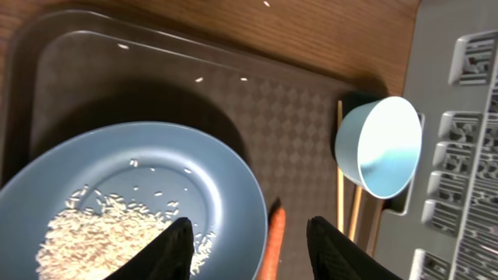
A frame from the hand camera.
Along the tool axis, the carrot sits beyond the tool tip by 14.4 cm.
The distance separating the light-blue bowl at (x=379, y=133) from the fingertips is 30.3 cm.
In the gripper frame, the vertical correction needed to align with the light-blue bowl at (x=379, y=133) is 6.9 cm down.
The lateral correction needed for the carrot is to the right.
